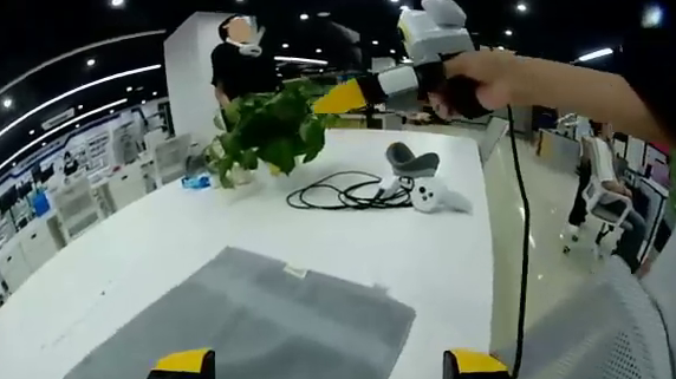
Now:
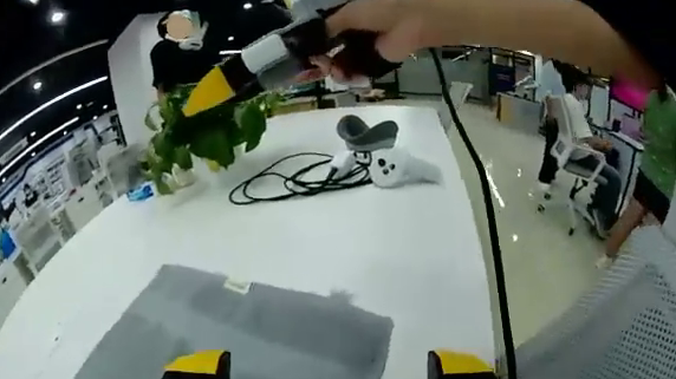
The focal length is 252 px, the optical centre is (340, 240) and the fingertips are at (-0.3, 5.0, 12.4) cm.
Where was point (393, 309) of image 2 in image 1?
[417, 303]
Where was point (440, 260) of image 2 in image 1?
[460, 275]
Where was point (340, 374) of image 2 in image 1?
[370, 345]
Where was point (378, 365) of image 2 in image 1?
[400, 341]
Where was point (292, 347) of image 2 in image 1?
[337, 321]
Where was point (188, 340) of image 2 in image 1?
[249, 309]
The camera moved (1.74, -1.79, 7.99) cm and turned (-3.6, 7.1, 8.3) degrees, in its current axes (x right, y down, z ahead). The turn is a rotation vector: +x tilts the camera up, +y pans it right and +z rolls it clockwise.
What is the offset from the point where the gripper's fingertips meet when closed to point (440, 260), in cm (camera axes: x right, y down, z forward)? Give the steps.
Match in image 1: (460, 275)
Lens distortion: small
Corrected for the turn = (460, 275) rotated by (3.6, -7.1, -8.3) degrees = (426, 243)
Disparity in y = 243 - 260 = -17 px
Pixels from centre = 243 - 240 = 3 px
Depth = (focal length * move down - pixels from centre * move ahead) / disparity = (252 * (-1.79) - 3 * 7.99) / (-17) = (-451.08 - 23.97) / (-17) = -475.05 / (-17) = 27.9 cm
Right of the camera ~ 11.8 cm
Down from the camera ~ 2.4 cm
Offset = (right, down, depth) - fingertips = (11.8, 2.4, 27.9) - (-0.3, 5.0, 12.4) = (12.1, -2.6, 15.5) cm
Between the fingers? no
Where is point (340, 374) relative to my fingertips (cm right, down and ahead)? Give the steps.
Match in image 1: (370, 345)
Lens distortion: too large to triangulate
Depth by eye ~ 18.6 cm
Right of the camera ~ 0.1 cm
Down from the camera ~ 11.1 cm
Offset = (right, down, depth) - fingertips = (0.1, 11.1, 18.6) - (-0.3, 5.0, 12.4) = (0.4, 6.1, 6.2) cm
Between the fingers? no
